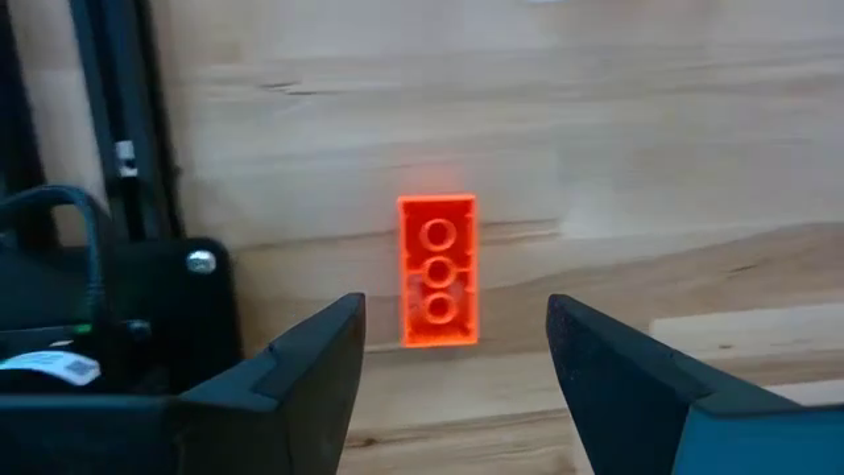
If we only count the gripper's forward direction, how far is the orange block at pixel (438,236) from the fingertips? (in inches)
About 3 inches along the axis.
